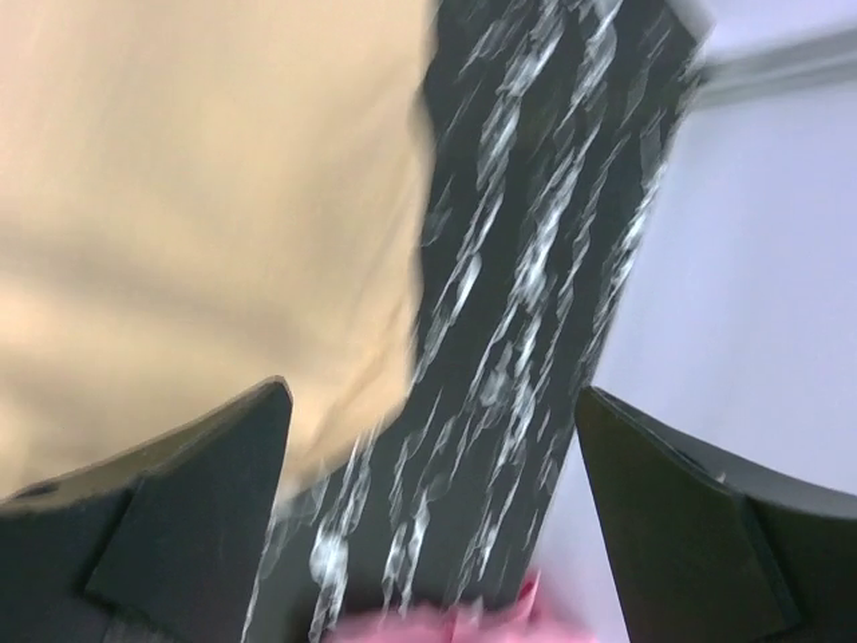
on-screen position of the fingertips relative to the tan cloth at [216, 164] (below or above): below
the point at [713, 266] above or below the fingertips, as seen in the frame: above
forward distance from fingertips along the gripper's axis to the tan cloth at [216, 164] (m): 0.136
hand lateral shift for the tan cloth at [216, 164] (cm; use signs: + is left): 10.0
